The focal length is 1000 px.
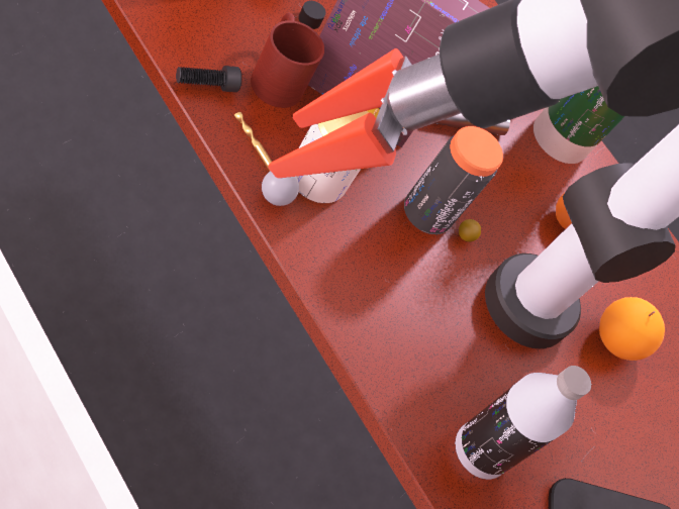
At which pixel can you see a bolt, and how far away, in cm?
(211, 77), 119.0 cm

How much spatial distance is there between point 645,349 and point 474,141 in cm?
32.6

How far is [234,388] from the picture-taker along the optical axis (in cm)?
182.7

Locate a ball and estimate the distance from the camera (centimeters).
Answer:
(280,189), 112.3 centimeters

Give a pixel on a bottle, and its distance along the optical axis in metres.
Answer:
[520,421], 0.970 metres

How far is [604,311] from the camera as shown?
1213mm

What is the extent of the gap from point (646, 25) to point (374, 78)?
22.8 cm

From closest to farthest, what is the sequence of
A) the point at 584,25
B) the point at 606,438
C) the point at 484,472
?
the point at 584,25
the point at 484,472
the point at 606,438

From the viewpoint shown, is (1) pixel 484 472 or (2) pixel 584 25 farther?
(1) pixel 484 472

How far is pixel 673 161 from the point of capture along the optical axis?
94.5 cm

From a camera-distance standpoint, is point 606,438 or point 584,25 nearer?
point 584,25

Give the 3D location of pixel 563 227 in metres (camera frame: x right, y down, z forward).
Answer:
(0.292, -0.035, 1.297)

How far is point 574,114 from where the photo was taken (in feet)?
4.281

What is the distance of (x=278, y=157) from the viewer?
3.916 ft

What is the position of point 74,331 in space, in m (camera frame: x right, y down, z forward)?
(-0.469, 0.137, 1.771)

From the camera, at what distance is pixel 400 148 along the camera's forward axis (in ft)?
4.174

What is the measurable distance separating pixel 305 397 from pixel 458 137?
34.47 inches

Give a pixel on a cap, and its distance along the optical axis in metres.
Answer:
(312, 14), 1.309 metres

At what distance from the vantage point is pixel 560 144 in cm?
134.6

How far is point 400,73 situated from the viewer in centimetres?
68.8

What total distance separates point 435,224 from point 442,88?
0.544 meters
